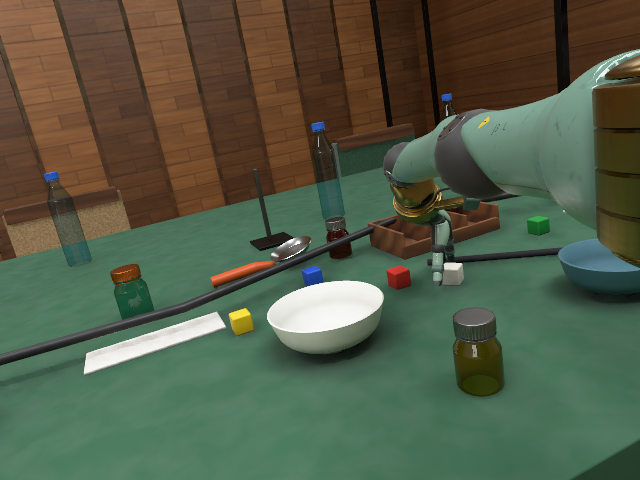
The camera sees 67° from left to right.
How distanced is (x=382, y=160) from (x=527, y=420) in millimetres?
2196

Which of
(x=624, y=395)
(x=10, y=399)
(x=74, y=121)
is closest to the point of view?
(x=624, y=395)

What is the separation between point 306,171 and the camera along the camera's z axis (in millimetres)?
3772

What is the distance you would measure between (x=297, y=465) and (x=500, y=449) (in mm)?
171

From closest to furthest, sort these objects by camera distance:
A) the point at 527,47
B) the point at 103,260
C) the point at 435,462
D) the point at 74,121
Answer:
the point at 435,462, the point at 103,260, the point at 527,47, the point at 74,121

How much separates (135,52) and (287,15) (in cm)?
110.6

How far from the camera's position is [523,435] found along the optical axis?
407 millimetres

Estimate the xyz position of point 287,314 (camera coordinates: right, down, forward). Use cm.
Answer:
(-4.4, 10.1, 65.7)

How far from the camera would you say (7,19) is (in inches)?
113.22

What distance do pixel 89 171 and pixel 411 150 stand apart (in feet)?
10.299

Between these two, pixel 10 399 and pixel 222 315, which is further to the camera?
pixel 222 315

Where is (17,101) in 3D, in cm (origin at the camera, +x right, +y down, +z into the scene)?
(-187.5, -85.8, 299.7)

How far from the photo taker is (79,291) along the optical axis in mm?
1056

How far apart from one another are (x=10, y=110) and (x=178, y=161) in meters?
1.030

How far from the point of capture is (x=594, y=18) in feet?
7.848

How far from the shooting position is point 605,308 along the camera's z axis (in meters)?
0.582

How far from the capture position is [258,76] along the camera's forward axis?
3498mm

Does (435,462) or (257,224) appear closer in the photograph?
(435,462)

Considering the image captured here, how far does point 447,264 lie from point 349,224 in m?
0.477

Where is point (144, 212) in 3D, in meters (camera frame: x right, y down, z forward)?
(-1.223, -0.192, 3.370)

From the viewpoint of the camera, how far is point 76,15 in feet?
9.858

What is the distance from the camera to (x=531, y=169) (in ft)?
0.860
